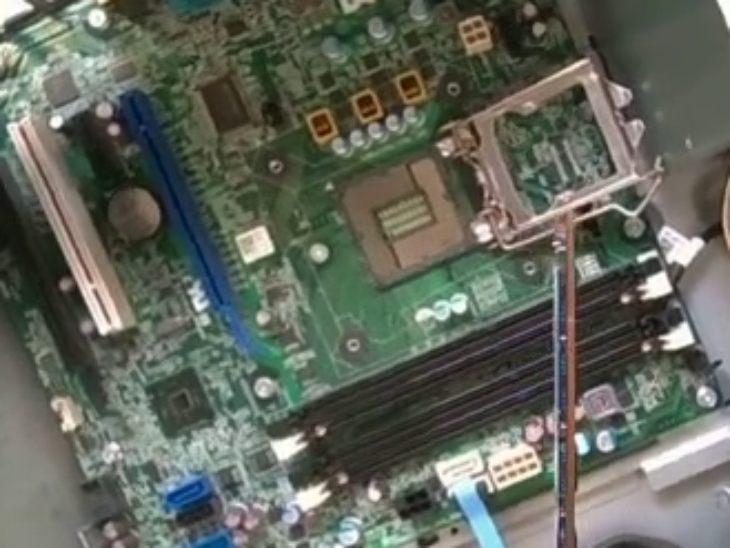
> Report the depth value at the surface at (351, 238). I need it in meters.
0.347 m
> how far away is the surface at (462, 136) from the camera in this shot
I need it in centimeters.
33.6 cm
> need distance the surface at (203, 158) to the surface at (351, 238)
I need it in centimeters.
6.6 cm
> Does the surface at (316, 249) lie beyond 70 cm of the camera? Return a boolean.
false
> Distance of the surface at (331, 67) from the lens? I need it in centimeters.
34.7 cm
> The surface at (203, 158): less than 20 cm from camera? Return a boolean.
false
